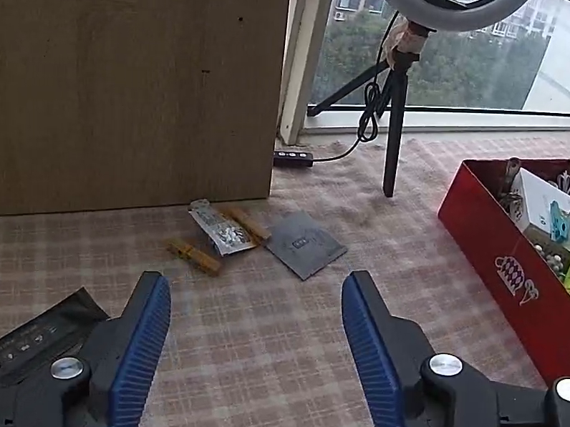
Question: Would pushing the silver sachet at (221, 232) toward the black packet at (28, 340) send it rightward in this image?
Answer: no

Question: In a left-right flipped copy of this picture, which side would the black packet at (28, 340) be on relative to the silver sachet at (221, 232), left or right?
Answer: right

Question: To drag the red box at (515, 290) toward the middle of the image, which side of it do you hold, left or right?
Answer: left

